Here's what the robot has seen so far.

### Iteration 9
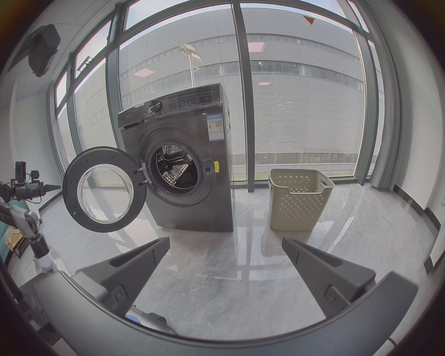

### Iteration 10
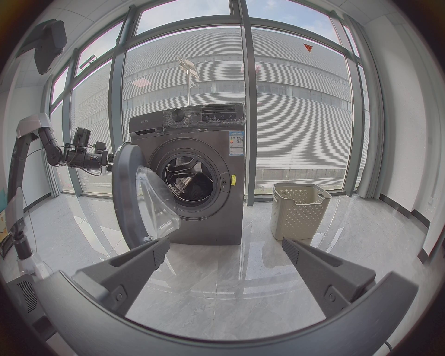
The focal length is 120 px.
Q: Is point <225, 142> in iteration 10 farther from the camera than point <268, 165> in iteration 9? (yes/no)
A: No
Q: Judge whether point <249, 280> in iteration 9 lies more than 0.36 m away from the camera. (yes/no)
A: Yes
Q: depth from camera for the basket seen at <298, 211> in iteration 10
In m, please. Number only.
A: 0.645
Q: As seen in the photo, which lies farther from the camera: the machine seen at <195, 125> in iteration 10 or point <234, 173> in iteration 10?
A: point <234, 173> in iteration 10
